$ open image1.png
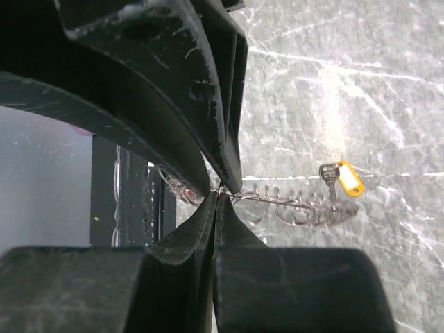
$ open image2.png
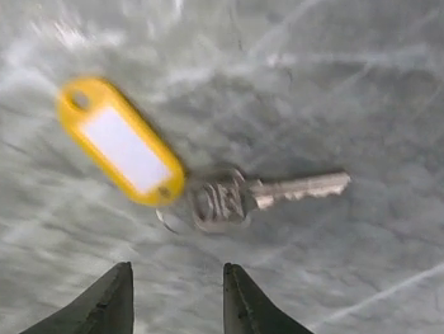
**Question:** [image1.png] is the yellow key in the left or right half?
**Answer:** right

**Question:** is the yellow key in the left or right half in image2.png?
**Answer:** left

